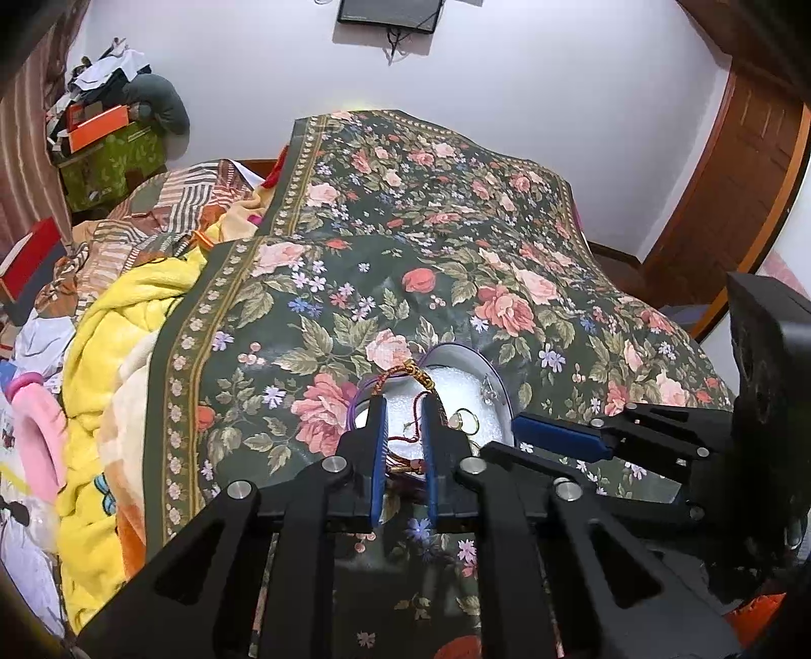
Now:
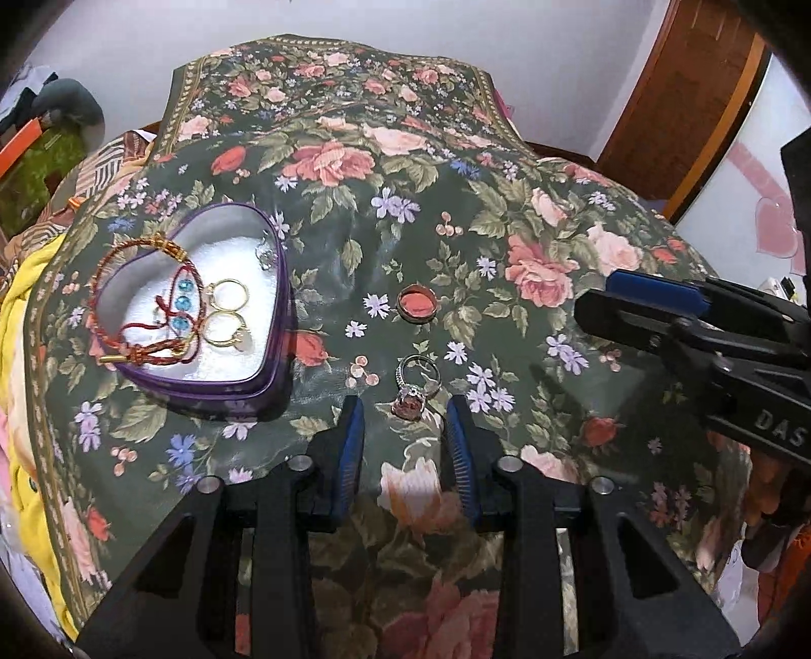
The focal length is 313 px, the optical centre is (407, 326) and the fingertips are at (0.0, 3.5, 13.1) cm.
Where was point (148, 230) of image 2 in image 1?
[341, 325]
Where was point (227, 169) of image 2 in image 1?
[419, 290]
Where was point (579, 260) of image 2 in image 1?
[648, 400]
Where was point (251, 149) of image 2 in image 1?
[439, 275]
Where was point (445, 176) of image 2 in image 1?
[577, 333]
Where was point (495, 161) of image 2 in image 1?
[604, 316]
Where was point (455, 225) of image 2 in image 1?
[582, 374]
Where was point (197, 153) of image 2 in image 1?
[374, 253]
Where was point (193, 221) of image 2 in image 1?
[431, 354]
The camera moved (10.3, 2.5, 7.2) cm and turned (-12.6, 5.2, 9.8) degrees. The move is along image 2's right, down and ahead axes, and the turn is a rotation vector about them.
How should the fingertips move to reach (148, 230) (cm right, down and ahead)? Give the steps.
In image 1: (341, 325)
Lens distortion: too large to triangulate
Depth ≈ 14.9 cm
Right of the camera ≈ -17.5 cm
Down from the camera ≈ -6.5 cm
Offset = (right, down, depth) - fingertips = (-17.5, -6.5, 14.9) - (0.0, 3.5, 13.1) = (-17.5, -10.0, 1.8) cm
If I closed now, would that point be between the fingertips? no
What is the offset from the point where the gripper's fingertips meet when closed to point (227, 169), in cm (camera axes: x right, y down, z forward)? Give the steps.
In image 1: (419, 290)
Lens distortion: too large to triangulate
Depth ≈ 16.9 cm
Right of the camera ≈ -12.4 cm
Down from the camera ≈ -10.8 cm
Offset = (right, down, depth) - fingertips = (-12.4, -10.8, 16.9) - (0.0, 3.5, 13.1) = (-12.4, -14.3, 3.8) cm
If I closed now, would that point be between the fingertips? no
